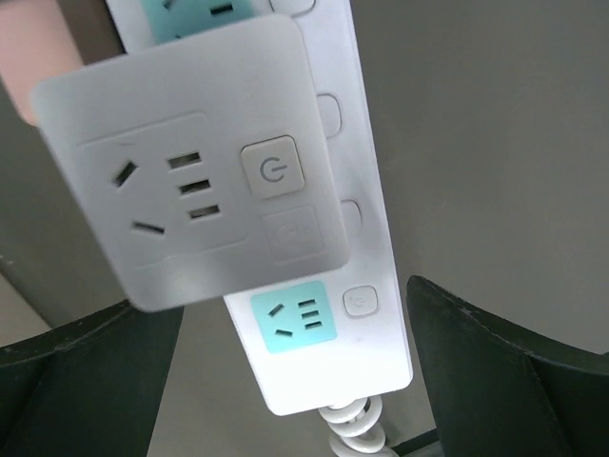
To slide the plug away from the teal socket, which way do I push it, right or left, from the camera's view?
left
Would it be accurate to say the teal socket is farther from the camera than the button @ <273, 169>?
yes
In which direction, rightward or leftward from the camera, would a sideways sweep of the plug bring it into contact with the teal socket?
rightward
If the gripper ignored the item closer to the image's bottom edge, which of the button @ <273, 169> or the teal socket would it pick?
the button
